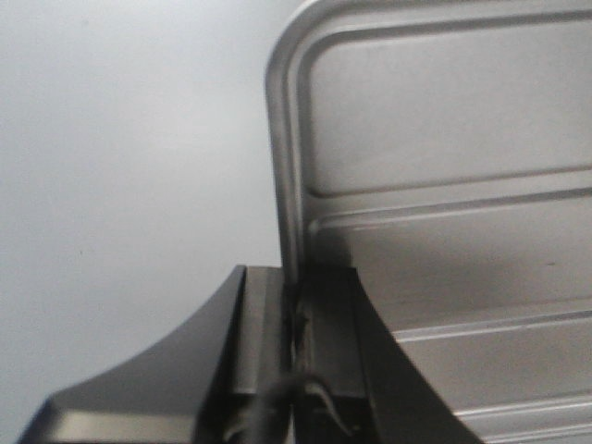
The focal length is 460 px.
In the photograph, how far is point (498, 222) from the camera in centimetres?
12.0

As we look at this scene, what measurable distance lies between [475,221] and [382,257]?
0.084 ft

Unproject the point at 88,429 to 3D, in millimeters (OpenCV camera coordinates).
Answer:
(-21, 25, 50)

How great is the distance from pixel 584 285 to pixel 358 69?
93mm

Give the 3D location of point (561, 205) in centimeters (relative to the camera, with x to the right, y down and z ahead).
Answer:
(7.2, 0.1, 11.9)

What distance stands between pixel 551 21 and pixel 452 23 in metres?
0.02

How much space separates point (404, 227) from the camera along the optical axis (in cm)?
11.8

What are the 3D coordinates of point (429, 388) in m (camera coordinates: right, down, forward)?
(0.023, 0.029, 0.072)

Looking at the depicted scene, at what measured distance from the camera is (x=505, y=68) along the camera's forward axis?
104 mm

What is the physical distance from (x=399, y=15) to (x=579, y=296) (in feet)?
0.32

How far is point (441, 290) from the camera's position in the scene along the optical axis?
0.427ft

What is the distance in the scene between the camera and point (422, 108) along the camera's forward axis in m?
0.11

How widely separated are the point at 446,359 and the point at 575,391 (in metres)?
0.05

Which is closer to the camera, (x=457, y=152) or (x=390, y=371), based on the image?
(x=390, y=371)

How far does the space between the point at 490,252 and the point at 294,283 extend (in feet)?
0.18

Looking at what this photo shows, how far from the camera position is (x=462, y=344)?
141 mm

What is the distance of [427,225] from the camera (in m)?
0.12

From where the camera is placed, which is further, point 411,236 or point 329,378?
point 411,236

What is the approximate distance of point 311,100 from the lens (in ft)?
0.33

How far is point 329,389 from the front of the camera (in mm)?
71
